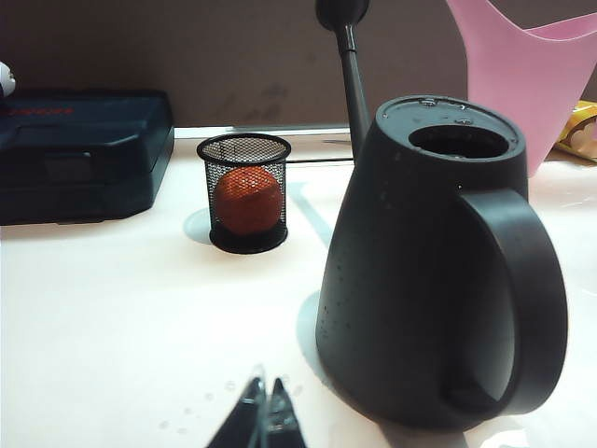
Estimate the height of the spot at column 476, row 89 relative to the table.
11.2 centimeters
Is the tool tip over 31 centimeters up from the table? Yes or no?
No
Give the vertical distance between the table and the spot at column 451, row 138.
16.0 centimeters
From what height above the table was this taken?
23.4 centimeters
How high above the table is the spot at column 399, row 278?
10.1 centimeters
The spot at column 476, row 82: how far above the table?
12.0 centimeters
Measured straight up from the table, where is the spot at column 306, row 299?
0.0 centimeters
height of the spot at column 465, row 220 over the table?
13.8 centimeters
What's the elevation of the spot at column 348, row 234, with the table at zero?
10.7 centimeters
